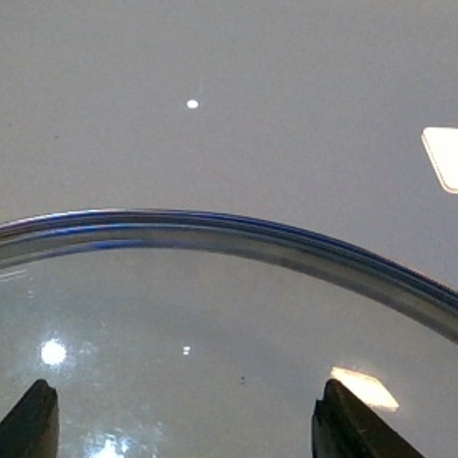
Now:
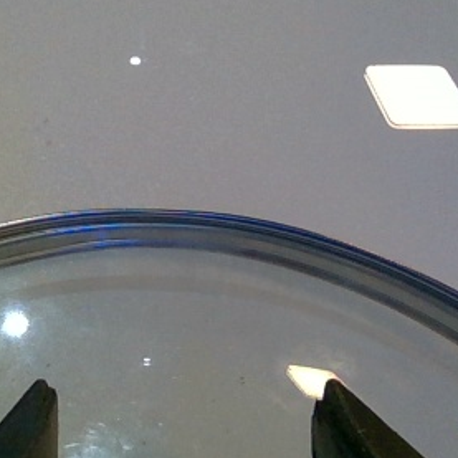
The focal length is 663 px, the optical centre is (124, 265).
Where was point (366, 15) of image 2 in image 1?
[428, 81]
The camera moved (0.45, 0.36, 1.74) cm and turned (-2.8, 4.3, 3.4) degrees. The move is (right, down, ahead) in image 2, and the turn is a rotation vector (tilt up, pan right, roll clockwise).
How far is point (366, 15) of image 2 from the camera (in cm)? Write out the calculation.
Match in image 1: (428, 81)
Lens distortion: small
With the camera's turn undone = (428, 81) rotated by (2.8, -4.3, -3.4) degrees = (362, 36)
Shift in y = 36 − 15 = 21 px
Pixels from centre = 36 − 265 = -229 px
Depth = (focal length × move down − pixels from centre × move ahead) / shift = (663 × 0.36 − (-229) × 1.74) / 21 = (238.68 − (-398.46)) / 21 = 637.14 / 21 = 30.3 cm
